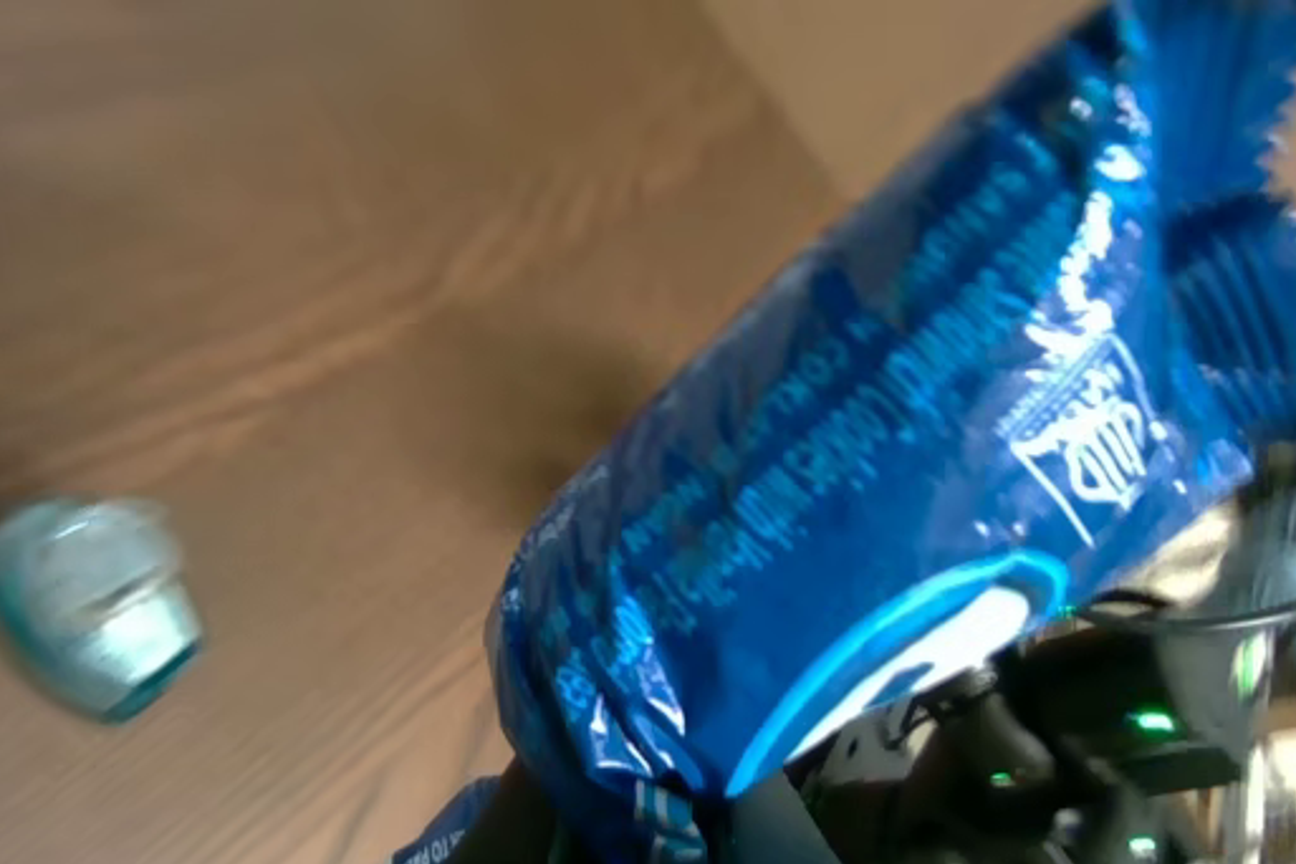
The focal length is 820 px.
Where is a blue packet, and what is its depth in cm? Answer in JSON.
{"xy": [971, 408], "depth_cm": 6.9}
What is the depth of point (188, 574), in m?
0.38
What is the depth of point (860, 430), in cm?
7.1
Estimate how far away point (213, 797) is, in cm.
36.0
